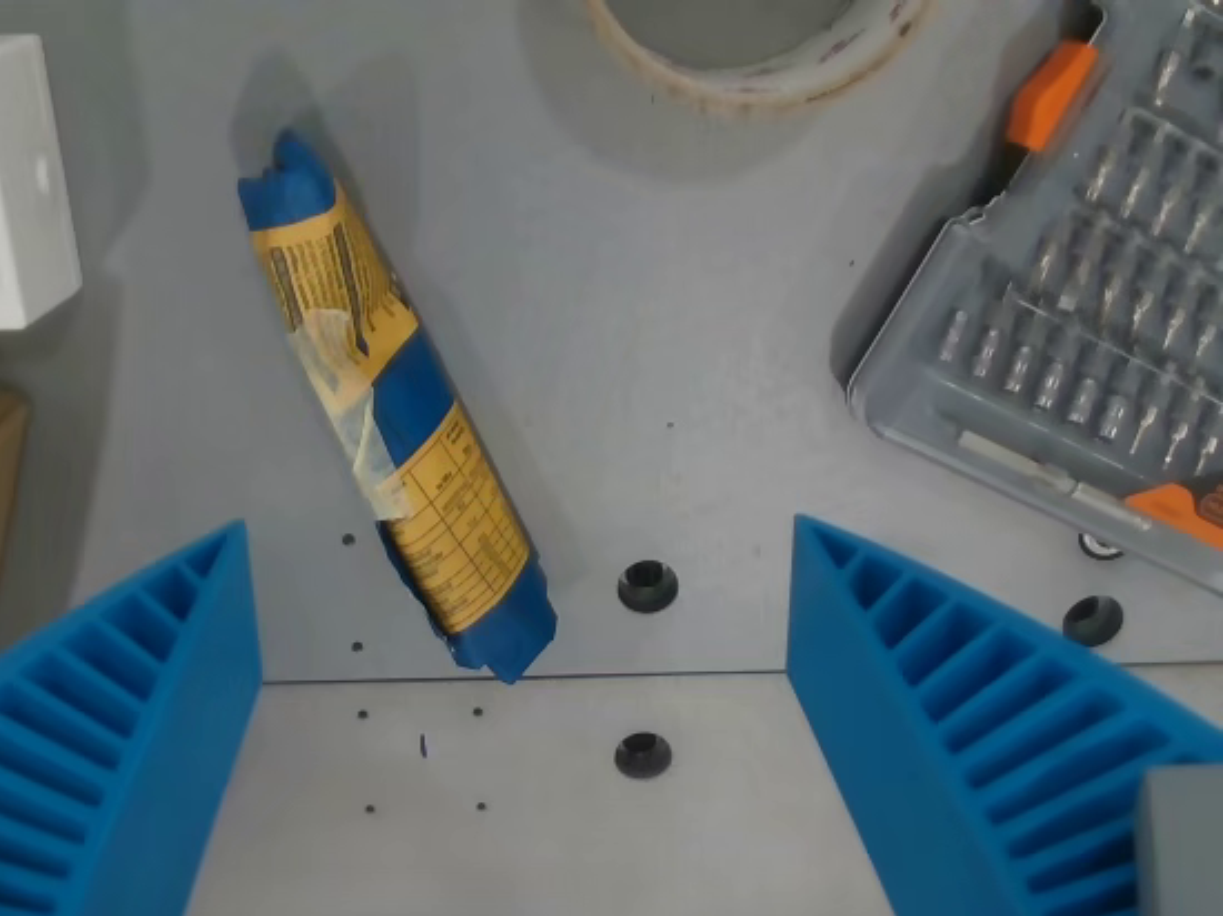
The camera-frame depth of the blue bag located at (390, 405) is 34 centimeters.
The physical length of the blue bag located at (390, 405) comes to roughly 15 centimeters.
